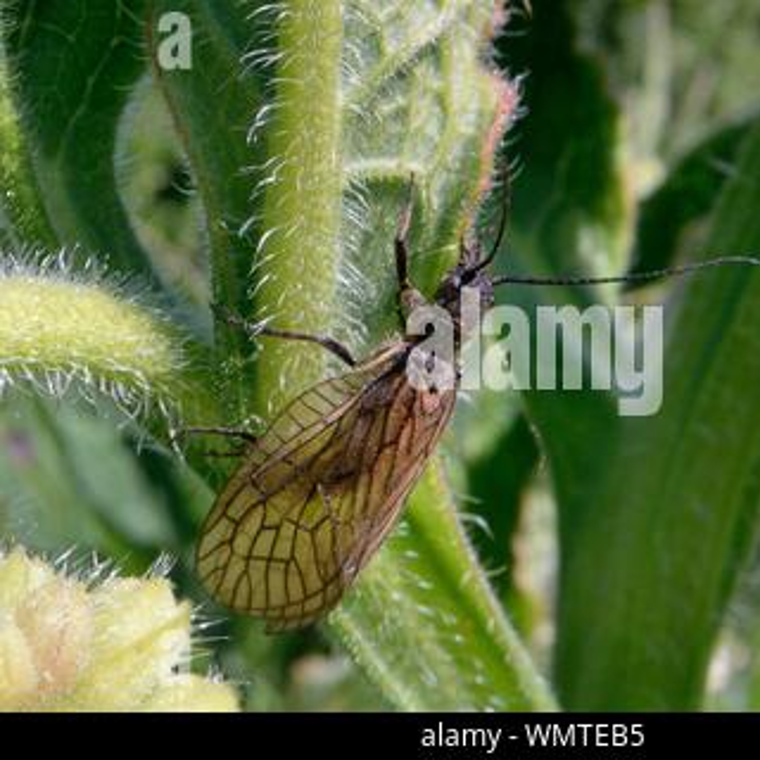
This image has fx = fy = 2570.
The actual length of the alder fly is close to 1.9 centimeters.
